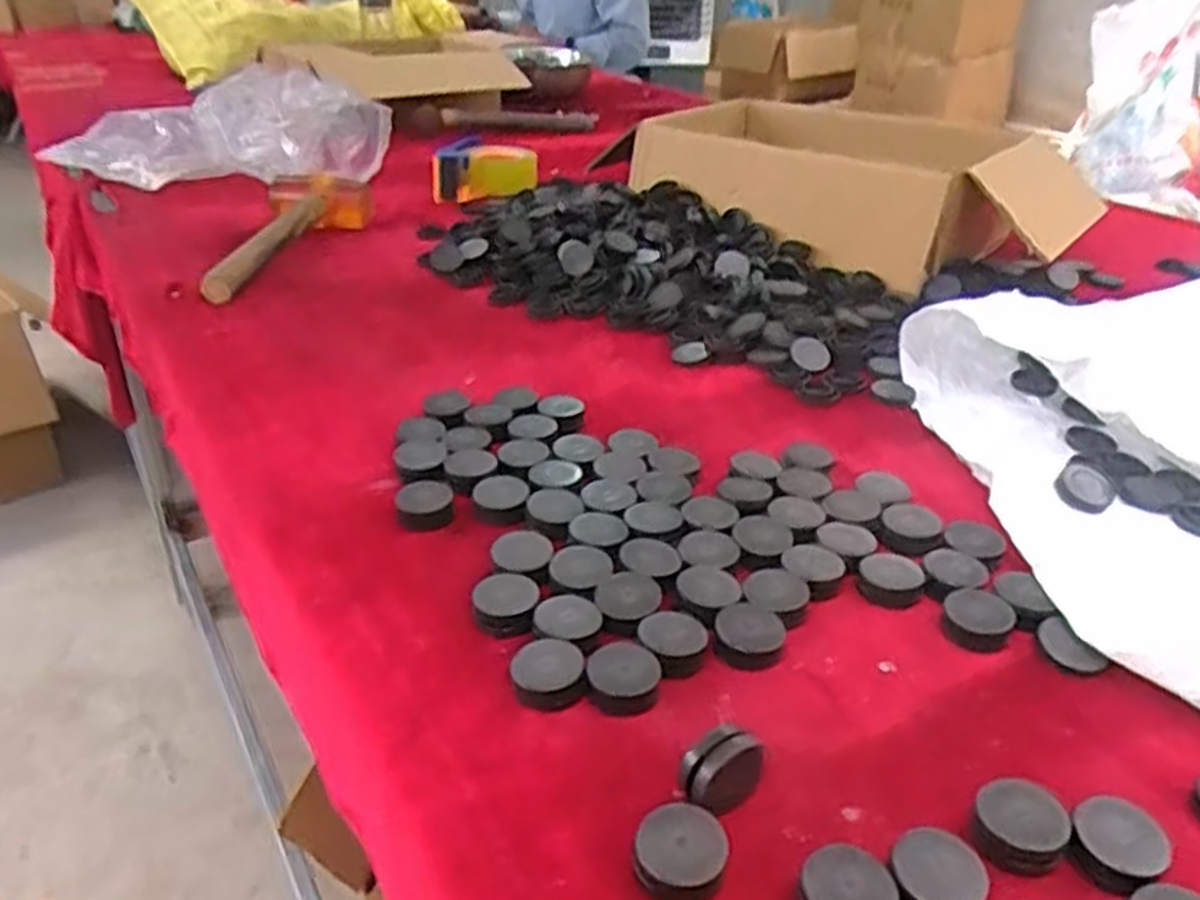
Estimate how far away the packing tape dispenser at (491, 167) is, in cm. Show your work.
Endpoints: (431, 172), (538, 168)
Physical size ~ 14.0 cm
Size in the image = sqrt((538 - 431)**2 + (172 - 168)**2) = 107 px
Focal length ~ 900 px
Depth = focal length * physical size / size in the image = 900 * 14.0 / 107 = 117.8 cm
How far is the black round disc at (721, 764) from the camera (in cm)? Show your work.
Endpoints: (722, 724), (722, 815)
Physical size ~ 3.5 cm
Size in the image = 815 - 724 = 91 px
Depth = focal length * physical size / size in the image = 900 * 3.5 / 91 = 34.6 cm
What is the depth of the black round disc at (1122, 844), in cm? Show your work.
Endpoints: (1073, 844), (1171, 844)
Physical size ~ 3.7 cm
Size in the image = 1171 - 1073 = 98 px
Depth = focal length * physical size / size in the image = 900 * 3.7 / 98 = 34.0 cm
